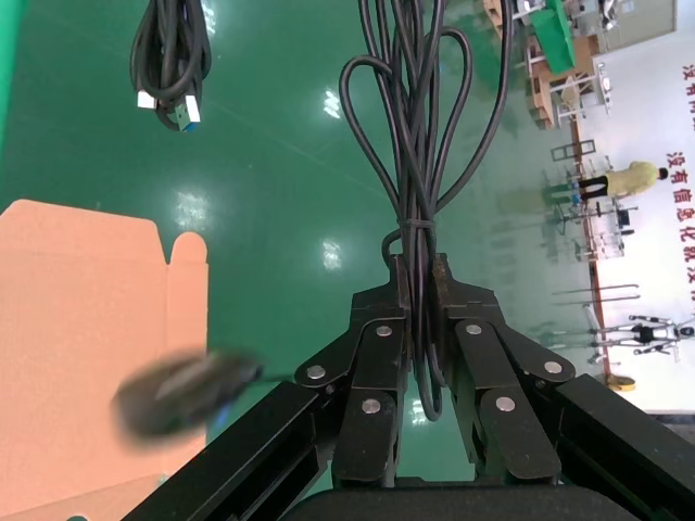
Work out whether the spot at pixel x=339, y=358 or the point at x=181, y=391 is the more distant one.

the point at x=181, y=391

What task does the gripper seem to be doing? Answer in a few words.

Holding a bundled cable

How far from the camera would you say the spot at pixel x=1, y=49 is in cm?

about 52.7 centimetres

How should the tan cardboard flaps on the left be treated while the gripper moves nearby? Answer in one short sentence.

Keep the gripper clear of the flaps so they don't bend or tear.

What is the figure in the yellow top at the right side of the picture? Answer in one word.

Person

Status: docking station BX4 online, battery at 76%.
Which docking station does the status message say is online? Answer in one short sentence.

Docking station BX4 is online.

